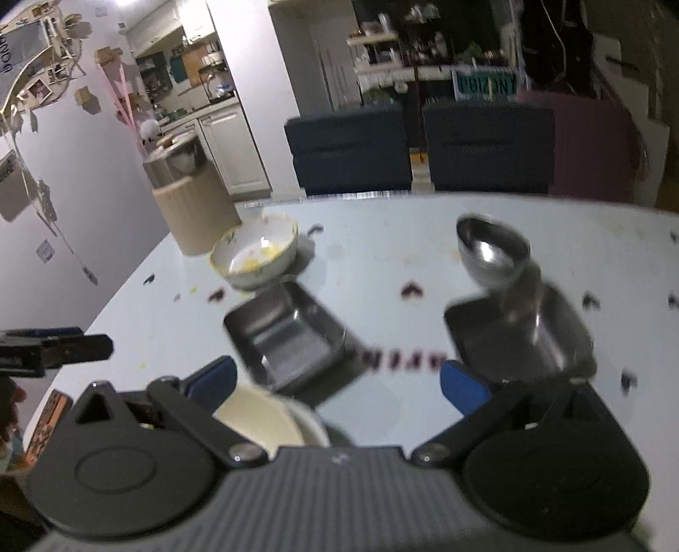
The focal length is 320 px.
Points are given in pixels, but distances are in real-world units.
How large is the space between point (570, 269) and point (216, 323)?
0.500m

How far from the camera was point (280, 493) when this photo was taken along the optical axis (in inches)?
1.76

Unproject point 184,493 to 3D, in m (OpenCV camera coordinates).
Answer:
(-0.026, 0.035, 0.041)

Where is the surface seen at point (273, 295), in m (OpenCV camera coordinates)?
(-0.081, 0.008, 0.386)

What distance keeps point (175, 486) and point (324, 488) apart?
0.087 feet

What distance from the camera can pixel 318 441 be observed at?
0.233 meters

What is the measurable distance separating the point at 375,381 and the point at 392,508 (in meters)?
0.275

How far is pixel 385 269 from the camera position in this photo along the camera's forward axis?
1.404 ft

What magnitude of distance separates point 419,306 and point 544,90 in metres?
1.771

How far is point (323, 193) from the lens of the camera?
1.037 m

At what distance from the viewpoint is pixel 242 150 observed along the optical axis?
2304mm

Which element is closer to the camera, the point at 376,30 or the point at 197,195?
the point at 197,195

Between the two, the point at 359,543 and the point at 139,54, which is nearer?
the point at 359,543

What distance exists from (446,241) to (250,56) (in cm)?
208.8

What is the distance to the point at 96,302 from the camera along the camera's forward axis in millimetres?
844

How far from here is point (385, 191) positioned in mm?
951

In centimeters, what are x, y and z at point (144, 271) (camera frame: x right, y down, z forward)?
(-43.2, -3.8, 60.8)

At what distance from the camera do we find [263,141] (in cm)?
215.5

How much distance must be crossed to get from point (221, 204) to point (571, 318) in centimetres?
58.7

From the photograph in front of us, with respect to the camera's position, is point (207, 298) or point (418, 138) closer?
point (207, 298)

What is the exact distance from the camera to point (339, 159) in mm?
924

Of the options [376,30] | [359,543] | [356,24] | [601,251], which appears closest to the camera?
[359,543]

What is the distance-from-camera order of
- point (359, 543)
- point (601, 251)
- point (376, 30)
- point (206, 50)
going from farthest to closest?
point (206, 50)
point (376, 30)
point (601, 251)
point (359, 543)
